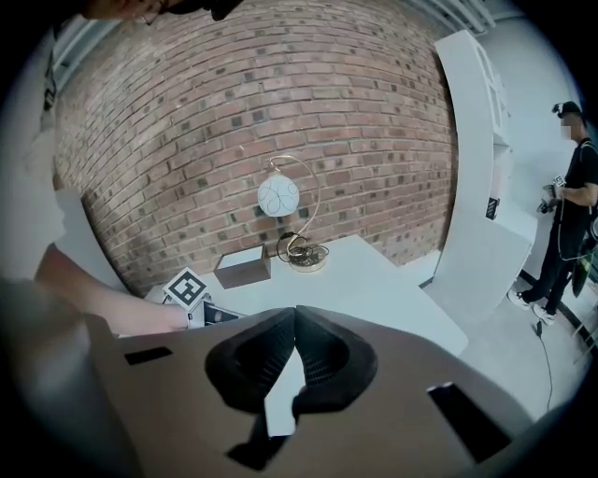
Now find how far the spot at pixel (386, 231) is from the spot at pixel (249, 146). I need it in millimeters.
796 millimeters
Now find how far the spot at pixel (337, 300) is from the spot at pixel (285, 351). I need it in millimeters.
337 millimeters
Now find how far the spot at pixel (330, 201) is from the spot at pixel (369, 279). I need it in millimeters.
356 millimeters
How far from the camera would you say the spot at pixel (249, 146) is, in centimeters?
45.4 centimeters
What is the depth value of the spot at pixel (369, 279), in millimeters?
416 millimeters
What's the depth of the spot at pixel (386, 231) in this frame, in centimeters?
72.2 centimeters
